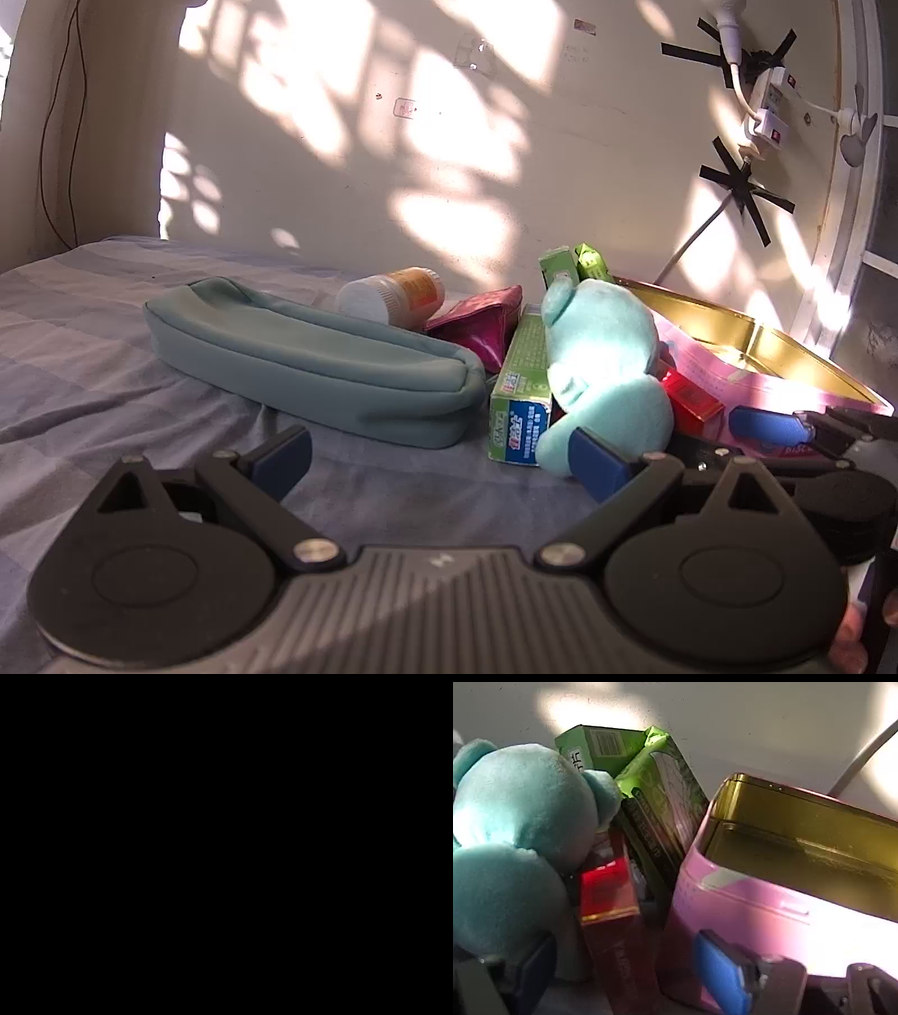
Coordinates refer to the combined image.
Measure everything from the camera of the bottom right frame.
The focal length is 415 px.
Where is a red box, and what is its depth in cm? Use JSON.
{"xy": [613, 907], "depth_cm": 15.5}
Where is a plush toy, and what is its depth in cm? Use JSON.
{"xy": [510, 840], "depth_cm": 16.5}
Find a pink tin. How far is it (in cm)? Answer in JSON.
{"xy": [843, 951], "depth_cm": 15.1}
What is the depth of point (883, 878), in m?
0.40
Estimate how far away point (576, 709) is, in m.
0.49
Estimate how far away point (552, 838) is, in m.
0.17
